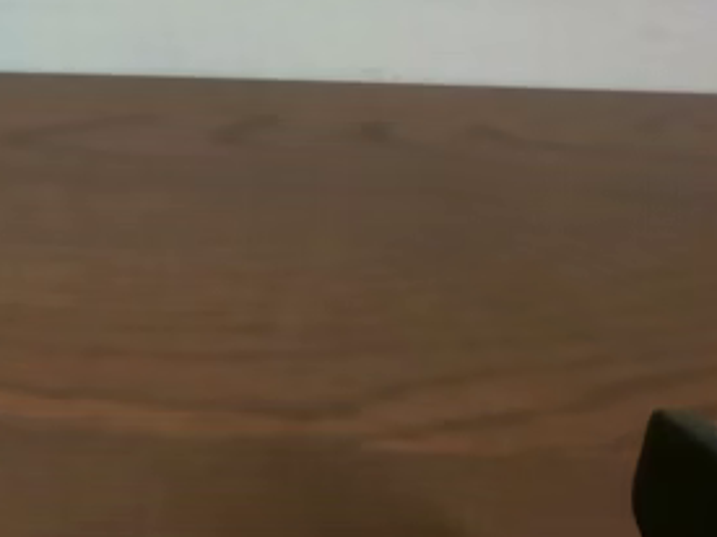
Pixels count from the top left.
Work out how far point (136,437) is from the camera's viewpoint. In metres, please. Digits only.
0.313

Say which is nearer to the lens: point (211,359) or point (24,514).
point (24,514)

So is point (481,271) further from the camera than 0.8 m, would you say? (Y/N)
N

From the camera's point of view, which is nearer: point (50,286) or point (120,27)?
point (50,286)

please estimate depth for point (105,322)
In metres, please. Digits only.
0.362

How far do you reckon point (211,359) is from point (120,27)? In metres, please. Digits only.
0.311

